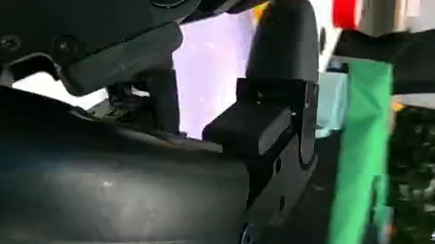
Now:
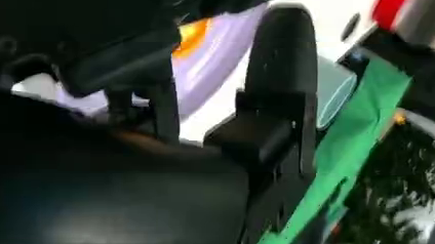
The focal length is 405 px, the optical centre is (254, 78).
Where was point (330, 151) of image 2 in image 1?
[354, 156]
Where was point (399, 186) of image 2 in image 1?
[428, 170]
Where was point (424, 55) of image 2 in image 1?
[392, 41]
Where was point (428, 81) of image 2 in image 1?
[407, 59]
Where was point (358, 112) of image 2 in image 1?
[361, 111]
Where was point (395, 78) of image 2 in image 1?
[378, 70]
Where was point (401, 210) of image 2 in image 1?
out of view
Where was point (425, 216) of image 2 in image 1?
out of view
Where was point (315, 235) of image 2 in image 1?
out of view
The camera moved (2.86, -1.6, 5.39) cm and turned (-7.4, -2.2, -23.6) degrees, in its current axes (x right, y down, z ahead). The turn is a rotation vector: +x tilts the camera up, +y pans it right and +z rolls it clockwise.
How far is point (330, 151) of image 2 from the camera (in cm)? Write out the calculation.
In image 1: (354, 156)
Lens distortion: small
With the camera's turn undone = (354, 156) rotated by (7.4, 2.2, 23.6) degrees = (339, 141)
Parallax in y = 141 - 151 = -10 px
Pixels from centre = 141 - 78 = 63 px
Depth = (focal length * move down - pixels from centre * move ahead) / parallax = (405 * (-1.6) - 63 * 5.39) / (-10) = (-648 - 339.57) / (-10) = -987.57 / (-10) = 98.8 cm
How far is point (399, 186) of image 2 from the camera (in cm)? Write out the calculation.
In image 1: (428, 170)
Lens distortion: small
With the camera's turn undone = (428, 170) rotated by (7.4, 2.2, 23.6) degrees = (400, 182)
Parallax in y = 182 - 186 = -4 px, too small to triangulate
Depth ~ 400.9 cm
